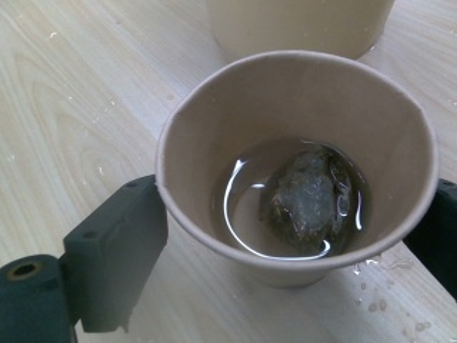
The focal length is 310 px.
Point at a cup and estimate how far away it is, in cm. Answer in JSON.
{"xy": [333, 26], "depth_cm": 18.1}
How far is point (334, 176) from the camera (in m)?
0.12
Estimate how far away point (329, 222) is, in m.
0.12
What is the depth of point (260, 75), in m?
0.11
